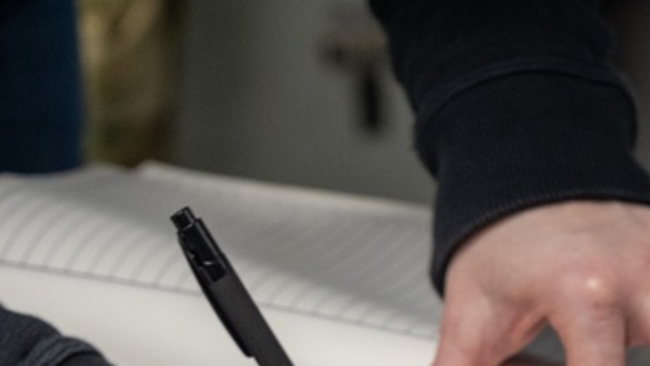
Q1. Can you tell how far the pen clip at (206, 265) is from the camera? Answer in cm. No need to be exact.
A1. roughly 91 centimeters

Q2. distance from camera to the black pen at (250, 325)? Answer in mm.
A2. roughly 909 millimeters

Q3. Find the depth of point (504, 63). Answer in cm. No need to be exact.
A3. roughly 101 centimeters

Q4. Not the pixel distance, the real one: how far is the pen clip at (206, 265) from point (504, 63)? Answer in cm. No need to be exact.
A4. roughly 18 centimeters

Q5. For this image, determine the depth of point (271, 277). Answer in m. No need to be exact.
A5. roughly 1.02 meters

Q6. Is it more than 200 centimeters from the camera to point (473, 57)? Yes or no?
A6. no

